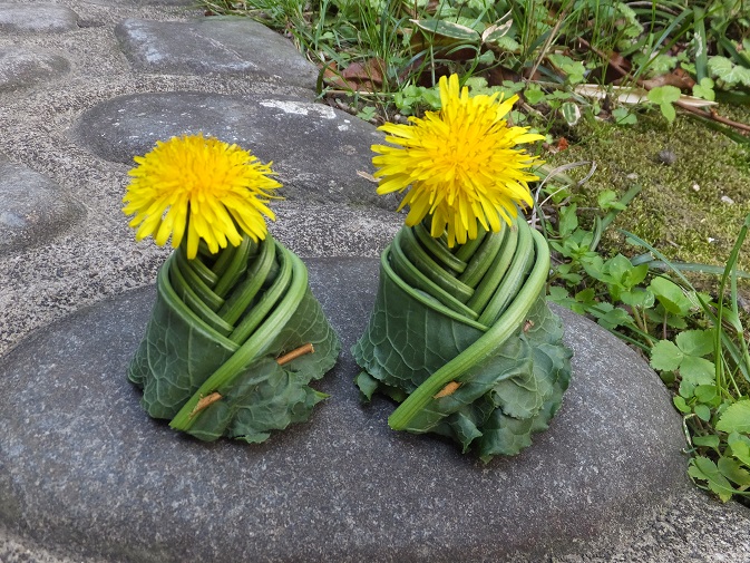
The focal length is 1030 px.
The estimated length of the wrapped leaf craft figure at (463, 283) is 10.0 cm.
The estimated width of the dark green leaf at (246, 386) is 5.1 cm.
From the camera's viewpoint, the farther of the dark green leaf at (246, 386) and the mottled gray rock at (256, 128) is the mottled gray rock.
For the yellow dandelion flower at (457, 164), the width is 4.0 cm.
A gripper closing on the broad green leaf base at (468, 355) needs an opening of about 5.7 cm.
